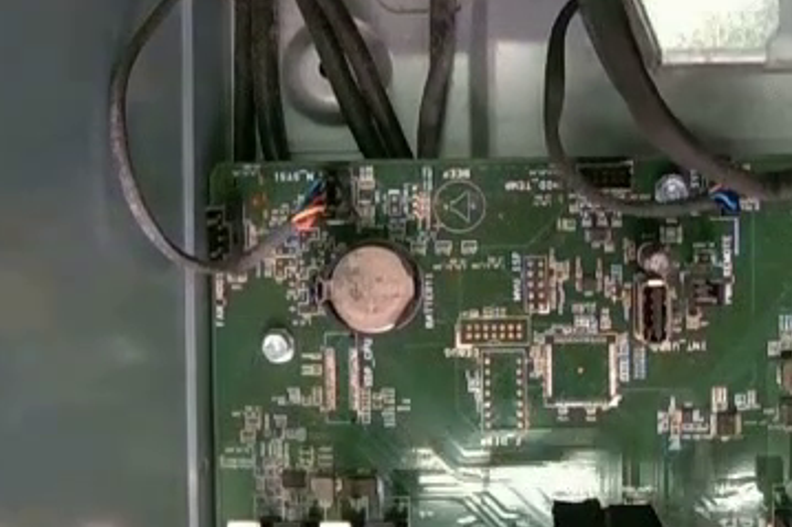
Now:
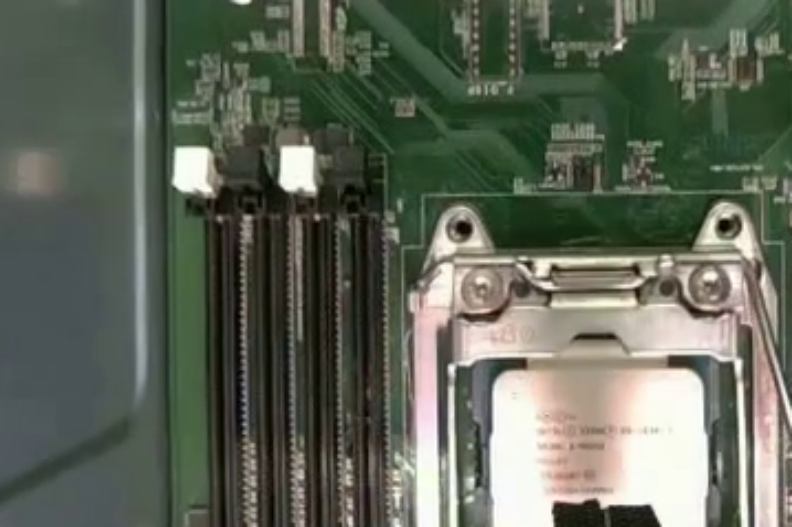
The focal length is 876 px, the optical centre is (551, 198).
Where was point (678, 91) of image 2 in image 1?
[666, 442]
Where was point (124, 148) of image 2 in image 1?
[180, 509]
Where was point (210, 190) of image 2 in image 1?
out of view
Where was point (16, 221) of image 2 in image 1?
out of view
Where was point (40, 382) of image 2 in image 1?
out of view
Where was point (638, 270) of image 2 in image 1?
out of view
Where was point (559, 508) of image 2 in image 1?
out of view
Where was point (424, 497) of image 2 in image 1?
out of view
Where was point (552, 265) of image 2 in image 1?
out of view
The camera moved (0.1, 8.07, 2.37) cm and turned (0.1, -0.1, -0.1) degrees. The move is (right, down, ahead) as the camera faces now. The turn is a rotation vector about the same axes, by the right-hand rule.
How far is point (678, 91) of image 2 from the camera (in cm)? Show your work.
In image 1: (666, 442)
Lens distortion: small
Corrected for the turn = (666, 442) rotated by (-0.1, 0.1, 0.1) degrees = (667, 444)
Parallax in y = 444 - 91 = 353 px
Pixels from centre = 444 - 198 = 246 px
Depth = (focal length × move down - pixels from centre × move ahead) / parallax = (876 × 8.07 - 246 × 2.37) / 353 = (7069.32 - 583.02) / 353 = 6486.3 / 353 = 18.4 cm
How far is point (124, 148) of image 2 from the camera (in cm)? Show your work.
In image 1: (180, 509)
Lens distortion: small
Corrected for the turn = (180, 509) rotated by (-0.1, 0.1, 0.1) degrees = (181, 510)
Parallax in y = 510 - 148 = 362 px
Pixels from centre = 510 - 198 = 312 px
Depth = (focal length × move down - pixels from centre × move ahead) / parallax = (876 × 8.07 - 312 × 2.37) / 362 = (7069.32 - 739.44) / 362 = 6329.88 / 362 = 17.5 cm
